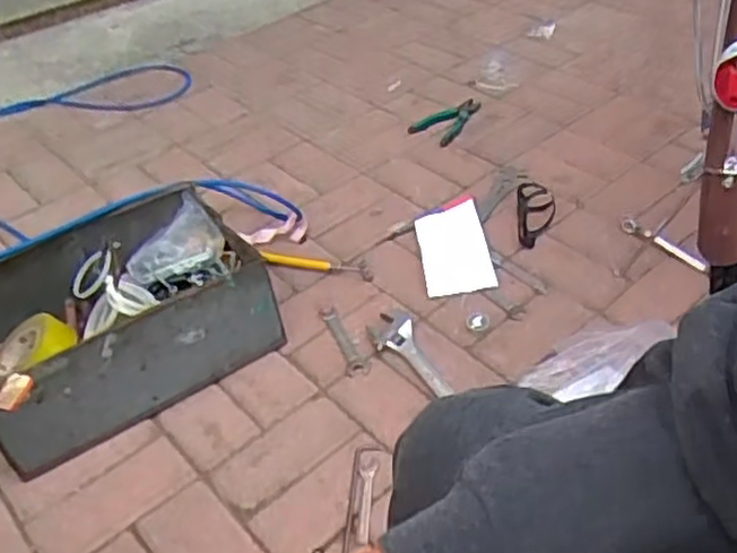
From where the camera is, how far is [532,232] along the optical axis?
1.339 m

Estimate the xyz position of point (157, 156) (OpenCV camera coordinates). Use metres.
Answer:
(-0.416, -0.241, 1.603)

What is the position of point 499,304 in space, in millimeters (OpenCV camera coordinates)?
(210, 45, 1220)

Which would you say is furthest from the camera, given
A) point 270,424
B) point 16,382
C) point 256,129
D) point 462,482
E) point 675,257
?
point 256,129

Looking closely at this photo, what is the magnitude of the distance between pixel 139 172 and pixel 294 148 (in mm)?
305

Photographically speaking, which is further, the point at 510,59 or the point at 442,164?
the point at 510,59

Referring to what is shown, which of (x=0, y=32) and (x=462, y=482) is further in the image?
(x=0, y=32)

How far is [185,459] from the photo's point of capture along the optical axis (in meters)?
1.082

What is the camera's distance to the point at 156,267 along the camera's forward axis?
124.3 cm

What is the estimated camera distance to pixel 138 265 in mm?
1249

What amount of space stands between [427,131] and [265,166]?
13.38 inches

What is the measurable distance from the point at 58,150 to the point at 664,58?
129.0 centimetres

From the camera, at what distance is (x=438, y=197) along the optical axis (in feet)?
4.662

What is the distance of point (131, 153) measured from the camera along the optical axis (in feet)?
5.271

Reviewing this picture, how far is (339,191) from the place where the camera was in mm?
1472

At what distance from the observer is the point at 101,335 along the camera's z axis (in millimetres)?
1049

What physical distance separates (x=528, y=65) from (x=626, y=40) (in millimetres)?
247

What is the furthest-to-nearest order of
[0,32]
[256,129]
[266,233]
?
[0,32] > [256,129] > [266,233]

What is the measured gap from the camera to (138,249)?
1.241 m

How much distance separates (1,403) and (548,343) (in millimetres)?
729

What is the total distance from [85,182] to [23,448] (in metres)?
0.672

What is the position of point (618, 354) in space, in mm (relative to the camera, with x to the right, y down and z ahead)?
(331, 103, 993)

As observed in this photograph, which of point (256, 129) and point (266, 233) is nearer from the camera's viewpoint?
point (266, 233)
